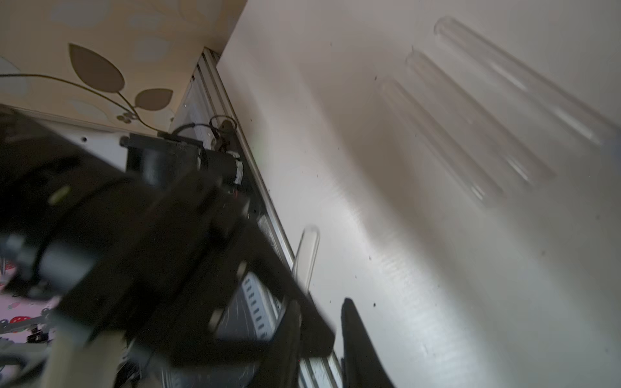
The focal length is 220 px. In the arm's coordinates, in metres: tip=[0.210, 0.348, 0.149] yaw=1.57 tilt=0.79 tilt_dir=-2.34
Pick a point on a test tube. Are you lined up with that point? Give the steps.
Test tube: at (520, 166)
Where the gripper would land if it went straight down: (404, 254)
Offset right in the image ≈ 0.085 m
Offset up in the image ≈ 0.072 m
Image right, in the arm's axes = (cos(yaw), sin(yaw)) = (cos(1.57), sin(1.57)) = (0.001, 1.000)
Image up, in the arm's axes = (-sin(yaw), cos(yaw)) = (-1.000, 0.001)
Move = offset right × image right + offset up × image up = 0.085 × (0.001, 1.000) + 0.072 × (-1.000, 0.001) = (-0.072, 0.085) m
Target = tip + move = (0.210, 0.348) + (-0.072, 0.085) = (0.138, 0.433) m
Distance to move = √((-0.072)² + 0.085²) = 0.111 m
Lined up (within 0.02 m)? 0.111 ≥ 0.02, so no
